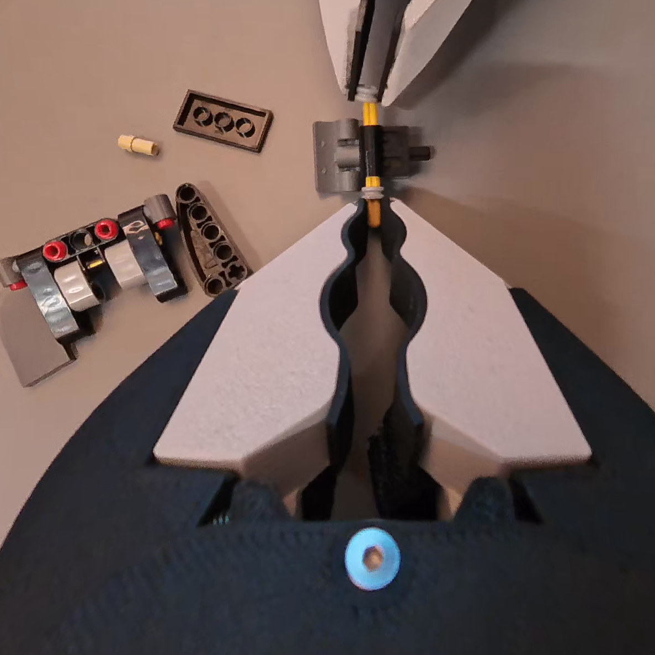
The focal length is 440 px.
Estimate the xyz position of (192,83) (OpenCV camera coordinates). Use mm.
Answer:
(-49, -93, 157)

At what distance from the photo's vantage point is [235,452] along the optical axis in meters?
0.07

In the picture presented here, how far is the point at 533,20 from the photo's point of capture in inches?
5.68

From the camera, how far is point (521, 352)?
0.256ft

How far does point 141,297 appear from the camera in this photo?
0.16 m

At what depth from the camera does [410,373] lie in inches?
3.05

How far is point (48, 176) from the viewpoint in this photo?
16.1 centimetres

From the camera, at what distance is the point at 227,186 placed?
154 mm

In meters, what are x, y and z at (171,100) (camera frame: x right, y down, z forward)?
(-0.056, -0.086, 0.158)

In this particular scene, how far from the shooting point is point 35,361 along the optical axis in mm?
154

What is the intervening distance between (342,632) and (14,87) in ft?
0.66

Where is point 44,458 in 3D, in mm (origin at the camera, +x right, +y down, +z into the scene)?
(-85, 36, 156)

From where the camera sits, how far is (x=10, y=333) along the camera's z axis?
156mm
